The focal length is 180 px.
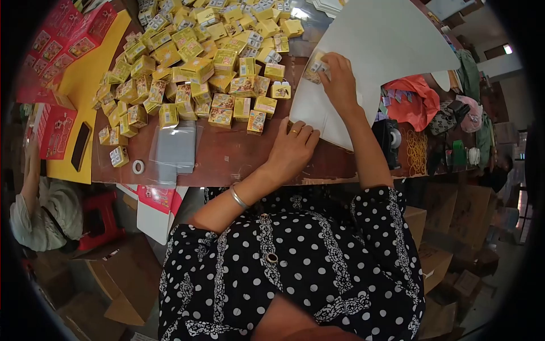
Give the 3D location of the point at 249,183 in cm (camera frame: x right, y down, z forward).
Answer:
(-4.3, 3.7, 34.4)

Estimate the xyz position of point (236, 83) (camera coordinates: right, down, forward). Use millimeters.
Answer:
(-72, -168, 331)

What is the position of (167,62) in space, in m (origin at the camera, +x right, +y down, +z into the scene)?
(-0.236, -0.230, 0.296)

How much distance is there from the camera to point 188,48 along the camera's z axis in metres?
0.291

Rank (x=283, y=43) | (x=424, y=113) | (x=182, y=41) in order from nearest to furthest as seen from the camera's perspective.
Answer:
(x=182, y=41), (x=283, y=43), (x=424, y=113)

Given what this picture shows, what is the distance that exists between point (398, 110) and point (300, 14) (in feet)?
1.507

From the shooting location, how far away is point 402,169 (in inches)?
19.36

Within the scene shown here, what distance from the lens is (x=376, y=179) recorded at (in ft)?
1.076

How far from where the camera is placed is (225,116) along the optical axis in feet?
1.192

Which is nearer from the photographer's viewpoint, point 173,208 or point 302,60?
point 302,60

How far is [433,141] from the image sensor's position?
0.508 metres

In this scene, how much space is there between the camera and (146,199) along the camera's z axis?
2.443 feet

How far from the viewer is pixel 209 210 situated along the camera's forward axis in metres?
0.330

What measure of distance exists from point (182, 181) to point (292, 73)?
403mm

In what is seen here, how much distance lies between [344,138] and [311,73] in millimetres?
196

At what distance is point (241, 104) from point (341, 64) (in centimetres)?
23.8

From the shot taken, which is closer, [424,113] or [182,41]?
[182,41]

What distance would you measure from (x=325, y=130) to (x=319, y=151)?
0.185 feet

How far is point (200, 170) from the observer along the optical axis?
0.396 m

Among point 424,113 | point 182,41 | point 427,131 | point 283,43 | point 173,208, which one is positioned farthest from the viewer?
point 173,208

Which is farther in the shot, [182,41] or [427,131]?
[427,131]

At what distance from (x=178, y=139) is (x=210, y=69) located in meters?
0.186

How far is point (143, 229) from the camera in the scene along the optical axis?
30.91 inches
